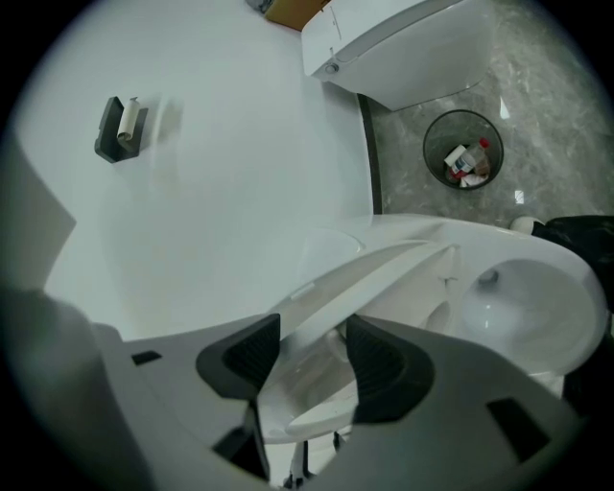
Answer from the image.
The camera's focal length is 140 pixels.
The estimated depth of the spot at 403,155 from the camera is 23.3 inches.
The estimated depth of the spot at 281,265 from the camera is 19.9 inches.
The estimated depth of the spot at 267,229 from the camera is 18.2 inches.
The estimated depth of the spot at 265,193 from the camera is 17.5 inches.
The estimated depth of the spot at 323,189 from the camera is 22.2 inches.
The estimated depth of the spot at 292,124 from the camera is 17.9 inches.
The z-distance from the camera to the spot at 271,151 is 17.0 inches.
